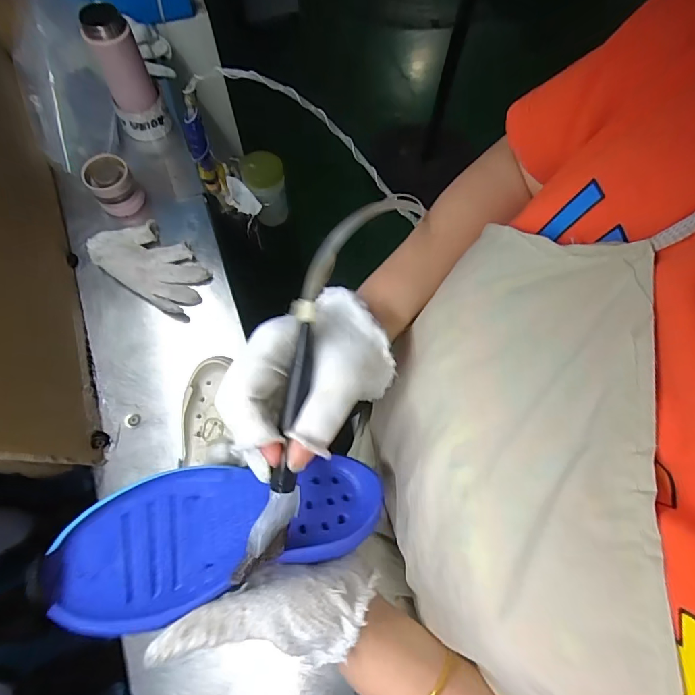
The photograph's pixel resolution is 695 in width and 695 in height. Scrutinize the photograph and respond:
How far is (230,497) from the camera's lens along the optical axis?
0.952 ft

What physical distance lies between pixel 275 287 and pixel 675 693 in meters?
1.010

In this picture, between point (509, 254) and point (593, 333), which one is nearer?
point (593, 333)

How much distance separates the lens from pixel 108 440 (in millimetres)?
577

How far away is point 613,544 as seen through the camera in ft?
0.531

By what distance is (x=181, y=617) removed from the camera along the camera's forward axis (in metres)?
0.238

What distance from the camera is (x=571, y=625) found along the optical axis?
0.554ft

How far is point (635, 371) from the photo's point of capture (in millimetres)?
166

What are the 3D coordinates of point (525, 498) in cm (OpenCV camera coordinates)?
(7.9, 6.7, 19.2)

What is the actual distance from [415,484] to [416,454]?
0.018 meters

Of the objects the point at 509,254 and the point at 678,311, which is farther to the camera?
the point at 509,254

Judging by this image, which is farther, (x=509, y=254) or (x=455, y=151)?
(x=455, y=151)

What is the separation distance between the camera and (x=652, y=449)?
15.8 cm

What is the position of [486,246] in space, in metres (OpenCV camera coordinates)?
(0.078, -0.056, 0.242)

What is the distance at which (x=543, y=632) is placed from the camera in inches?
6.95

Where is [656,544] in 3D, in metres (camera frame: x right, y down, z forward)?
(0.108, 0.069, 0.152)

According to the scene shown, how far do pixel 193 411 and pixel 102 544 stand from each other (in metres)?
0.333

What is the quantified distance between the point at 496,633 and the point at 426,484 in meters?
0.080

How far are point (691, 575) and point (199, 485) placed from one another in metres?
0.257

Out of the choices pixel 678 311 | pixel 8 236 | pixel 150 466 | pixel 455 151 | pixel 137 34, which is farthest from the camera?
pixel 455 151

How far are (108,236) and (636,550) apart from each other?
0.716 m

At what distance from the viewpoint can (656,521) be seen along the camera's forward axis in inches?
6.00

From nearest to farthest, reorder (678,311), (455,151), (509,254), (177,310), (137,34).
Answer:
1. (678,311)
2. (509,254)
3. (177,310)
4. (137,34)
5. (455,151)
